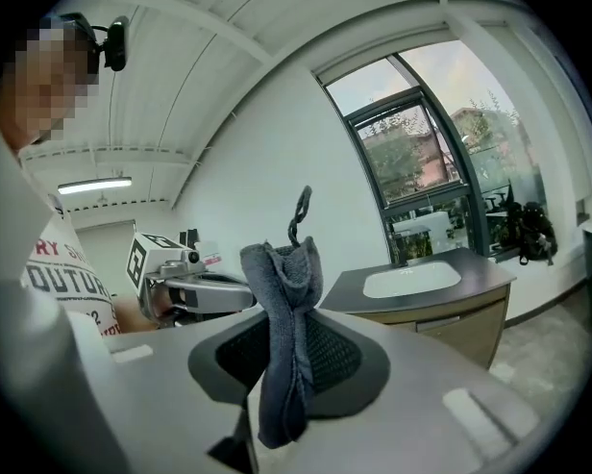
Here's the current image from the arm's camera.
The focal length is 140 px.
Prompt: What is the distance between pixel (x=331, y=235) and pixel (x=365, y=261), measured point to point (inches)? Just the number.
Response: 12.6

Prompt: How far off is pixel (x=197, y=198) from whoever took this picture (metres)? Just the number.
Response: 2.206

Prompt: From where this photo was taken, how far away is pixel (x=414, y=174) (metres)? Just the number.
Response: 0.949

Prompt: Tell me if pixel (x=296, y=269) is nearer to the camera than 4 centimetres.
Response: No.

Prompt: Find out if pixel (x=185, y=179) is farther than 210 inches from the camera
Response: No.

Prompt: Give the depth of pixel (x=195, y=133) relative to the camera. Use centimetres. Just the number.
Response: 152.2

